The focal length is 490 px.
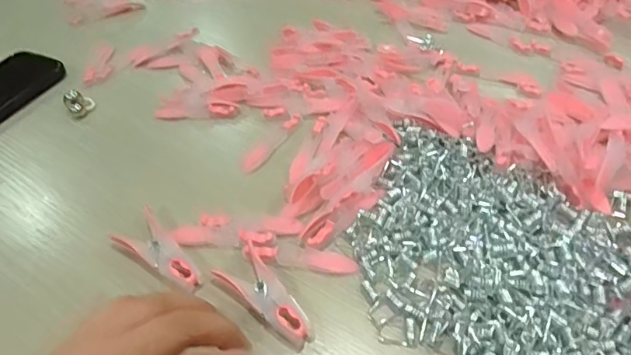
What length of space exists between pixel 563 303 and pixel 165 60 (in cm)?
43.1

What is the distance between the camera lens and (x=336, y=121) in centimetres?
42.3

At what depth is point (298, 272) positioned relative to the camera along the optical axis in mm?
330

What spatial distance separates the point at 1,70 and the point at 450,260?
484mm

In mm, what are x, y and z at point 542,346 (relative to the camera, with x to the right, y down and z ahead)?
(128, 95, 278)

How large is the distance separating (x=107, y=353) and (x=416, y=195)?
233 mm

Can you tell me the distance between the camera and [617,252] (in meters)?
0.319

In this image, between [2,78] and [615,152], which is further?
[2,78]

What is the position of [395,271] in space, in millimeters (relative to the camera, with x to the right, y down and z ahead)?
(53, 62, 326)

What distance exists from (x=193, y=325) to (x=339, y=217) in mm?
149

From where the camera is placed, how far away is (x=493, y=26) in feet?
1.763

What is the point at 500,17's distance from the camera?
0.547 metres

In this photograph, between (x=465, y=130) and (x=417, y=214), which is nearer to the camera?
(x=417, y=214)

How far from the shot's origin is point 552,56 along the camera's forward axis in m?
0.488

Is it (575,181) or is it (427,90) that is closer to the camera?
(575,181)

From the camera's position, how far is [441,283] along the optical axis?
1.017 ft

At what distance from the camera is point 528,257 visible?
1.051 feet

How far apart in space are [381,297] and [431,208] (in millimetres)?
80

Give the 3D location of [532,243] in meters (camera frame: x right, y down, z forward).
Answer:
(0.144, 0.044, 0.327)

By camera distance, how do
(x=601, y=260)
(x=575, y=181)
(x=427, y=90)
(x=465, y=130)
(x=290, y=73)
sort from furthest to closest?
1. (x=290, y=73)
2. (x=427, y=90)
3. (x=465, y=130)
4. (x=575, y=181)
5. (x=601, y=260)

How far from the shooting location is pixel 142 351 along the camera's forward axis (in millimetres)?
215

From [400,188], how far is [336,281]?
0.091 metres

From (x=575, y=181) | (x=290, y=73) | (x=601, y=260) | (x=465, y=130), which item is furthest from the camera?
(x=290, y=73)
